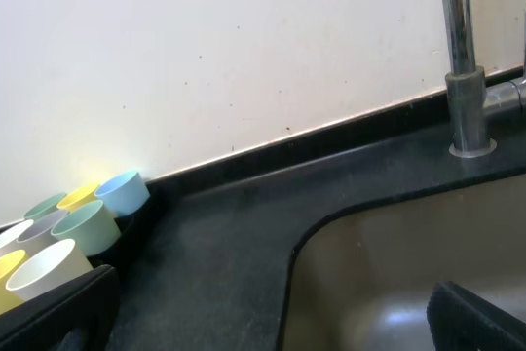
- Fingertips to the tap, what's the distance?
- Approx. 34cm.
- Does the white cup at (59, 263) appear on the left or right relative to the tool tip?
- Left.
- left or right for the green cup at (88, 225)
- Left.
